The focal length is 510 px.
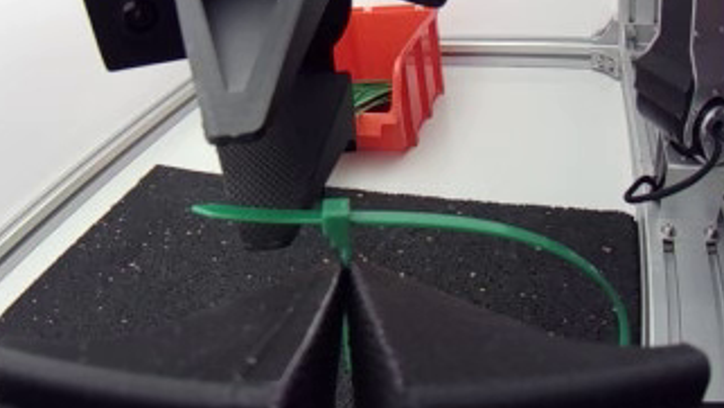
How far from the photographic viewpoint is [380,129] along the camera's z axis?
55.8 cm

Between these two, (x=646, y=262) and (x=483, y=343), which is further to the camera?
(x=646, y=262)

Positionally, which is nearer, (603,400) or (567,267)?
(603,400)

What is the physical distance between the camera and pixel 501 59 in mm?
772

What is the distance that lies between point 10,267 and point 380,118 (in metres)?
0.50

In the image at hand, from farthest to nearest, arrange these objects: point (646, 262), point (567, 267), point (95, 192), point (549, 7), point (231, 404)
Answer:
point (549, 7) → point (95, 192) → point (567, 267) → point (646, 262) → point (231, 404)

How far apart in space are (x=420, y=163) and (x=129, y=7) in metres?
0.46

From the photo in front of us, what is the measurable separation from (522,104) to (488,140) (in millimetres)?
101

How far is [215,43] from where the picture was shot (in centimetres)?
11.6

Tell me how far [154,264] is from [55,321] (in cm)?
12.4

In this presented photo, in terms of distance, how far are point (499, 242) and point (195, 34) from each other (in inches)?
14.93

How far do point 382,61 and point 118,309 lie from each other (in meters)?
0.49

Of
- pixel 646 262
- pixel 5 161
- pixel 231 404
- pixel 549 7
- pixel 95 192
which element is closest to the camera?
pixel 231 404

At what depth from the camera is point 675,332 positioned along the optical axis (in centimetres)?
30.4

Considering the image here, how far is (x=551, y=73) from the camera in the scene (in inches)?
28.41

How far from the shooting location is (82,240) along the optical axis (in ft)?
1.80

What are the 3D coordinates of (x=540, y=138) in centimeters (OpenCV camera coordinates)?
(21.5, -7.5, 58.7)

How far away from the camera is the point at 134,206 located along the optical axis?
23.37 inches

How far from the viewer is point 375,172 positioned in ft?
1.93

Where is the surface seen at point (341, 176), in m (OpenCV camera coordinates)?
(-0.023, -0.031, 0.593)

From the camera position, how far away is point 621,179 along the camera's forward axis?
1.626ft

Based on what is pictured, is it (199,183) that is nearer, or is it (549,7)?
(199,183)

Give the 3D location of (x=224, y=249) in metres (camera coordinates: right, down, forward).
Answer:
(-0.138, 0.047, 0.502)
